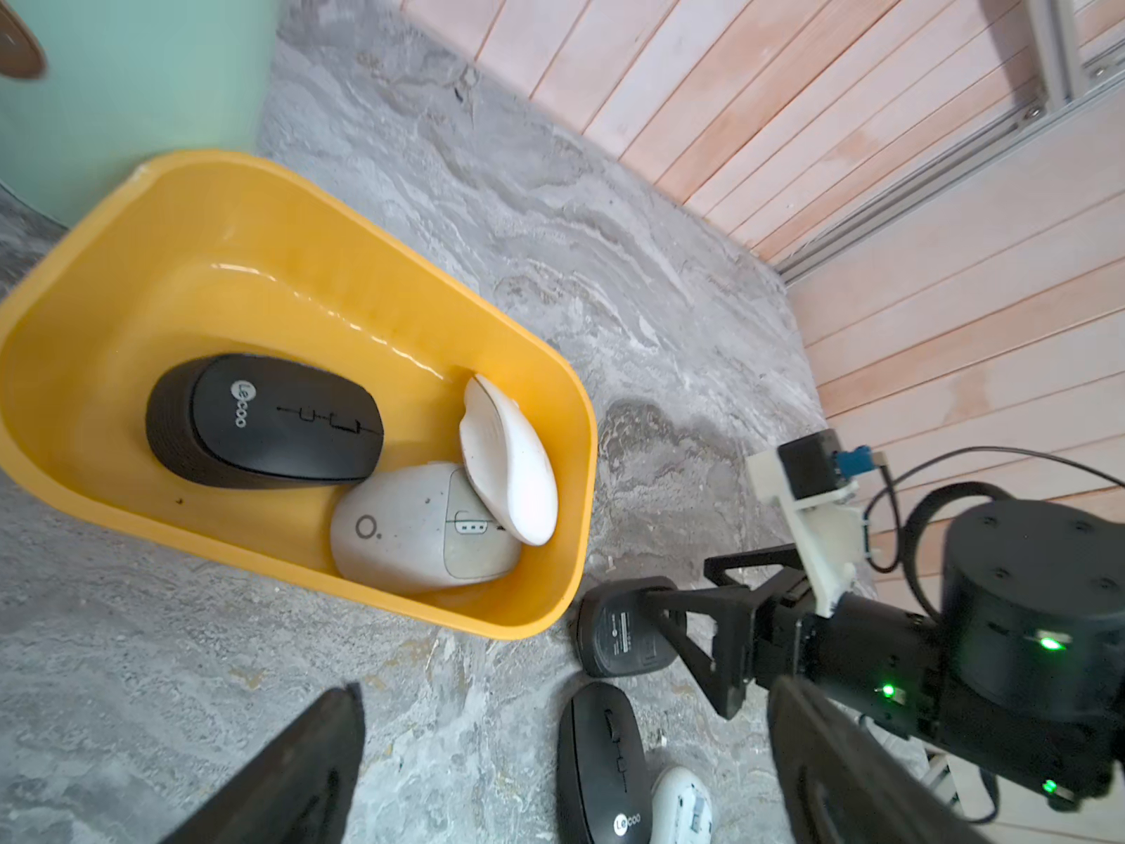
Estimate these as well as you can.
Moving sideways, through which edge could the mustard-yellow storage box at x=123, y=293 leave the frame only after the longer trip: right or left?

right

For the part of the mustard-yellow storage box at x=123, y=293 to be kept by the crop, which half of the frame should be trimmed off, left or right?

right

